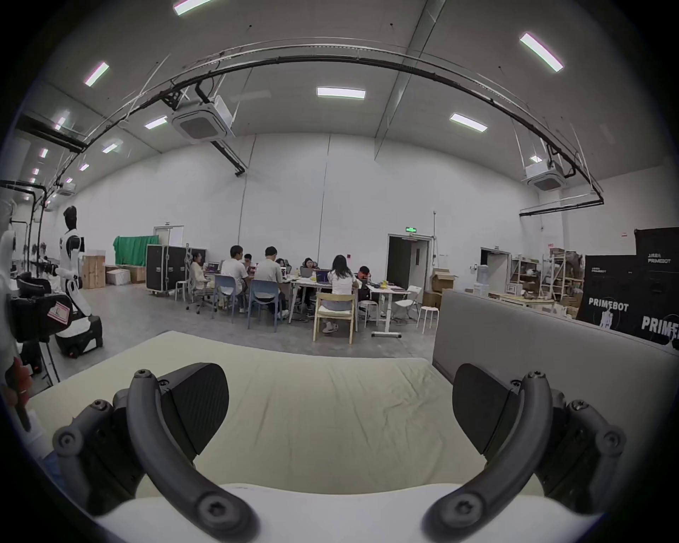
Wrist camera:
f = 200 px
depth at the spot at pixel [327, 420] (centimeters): 66.6
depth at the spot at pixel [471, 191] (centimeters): 618.0
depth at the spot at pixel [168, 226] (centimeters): 559.4
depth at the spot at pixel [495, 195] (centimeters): 624.4
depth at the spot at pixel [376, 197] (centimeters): 600.9
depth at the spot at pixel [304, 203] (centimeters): 589.7
